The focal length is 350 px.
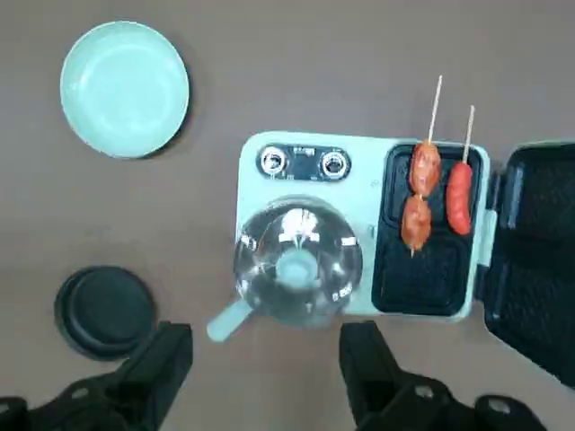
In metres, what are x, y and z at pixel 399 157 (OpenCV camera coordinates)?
(0.154, -0.087, 0.490)

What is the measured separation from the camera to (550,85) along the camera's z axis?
1.701ft

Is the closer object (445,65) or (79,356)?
(445,65)

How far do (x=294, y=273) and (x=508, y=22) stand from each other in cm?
48.9

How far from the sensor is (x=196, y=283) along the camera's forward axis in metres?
0.58

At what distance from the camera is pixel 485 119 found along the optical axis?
20.81 inches

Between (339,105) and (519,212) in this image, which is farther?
(339,105)

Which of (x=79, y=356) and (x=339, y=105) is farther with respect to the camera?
(x=79, y=356)

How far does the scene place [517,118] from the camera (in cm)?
52.6

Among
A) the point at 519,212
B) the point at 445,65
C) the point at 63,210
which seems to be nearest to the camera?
the point at 519,212

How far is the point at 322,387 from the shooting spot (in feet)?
1.95

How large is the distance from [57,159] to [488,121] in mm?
686

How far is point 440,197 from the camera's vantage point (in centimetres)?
49.3

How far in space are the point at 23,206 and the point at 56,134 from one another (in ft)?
0.44

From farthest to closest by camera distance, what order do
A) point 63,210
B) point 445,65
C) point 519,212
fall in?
point 63,210, point 445,65, point 519,212

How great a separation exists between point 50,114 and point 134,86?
0.483 feet

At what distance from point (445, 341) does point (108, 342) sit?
572 mm

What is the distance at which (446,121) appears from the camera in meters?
0.53

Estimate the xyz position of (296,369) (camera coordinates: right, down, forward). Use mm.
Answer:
(11, 257, 591)

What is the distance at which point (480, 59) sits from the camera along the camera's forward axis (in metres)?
0.52

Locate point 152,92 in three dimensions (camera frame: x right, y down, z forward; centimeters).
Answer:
(-21.6, -19.9, 54.0)

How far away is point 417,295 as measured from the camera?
0.52 meters

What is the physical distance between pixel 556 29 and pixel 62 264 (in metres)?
0.86
